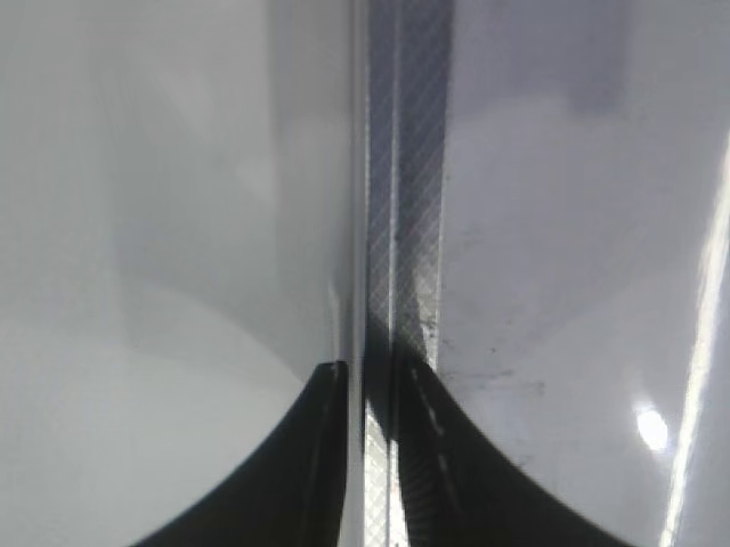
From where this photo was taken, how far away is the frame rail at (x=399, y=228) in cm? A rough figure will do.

11 centimetres.

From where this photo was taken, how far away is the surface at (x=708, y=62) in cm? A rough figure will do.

11 centimetres.

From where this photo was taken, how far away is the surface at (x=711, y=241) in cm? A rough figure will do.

12 centimetres.

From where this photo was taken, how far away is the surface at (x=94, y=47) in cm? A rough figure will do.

10 centimetres.

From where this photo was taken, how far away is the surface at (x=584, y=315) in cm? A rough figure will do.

13 centimetres.

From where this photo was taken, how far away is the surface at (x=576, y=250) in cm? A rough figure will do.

12 centimetres.

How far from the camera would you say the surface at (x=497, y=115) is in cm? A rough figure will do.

11 centimetres.

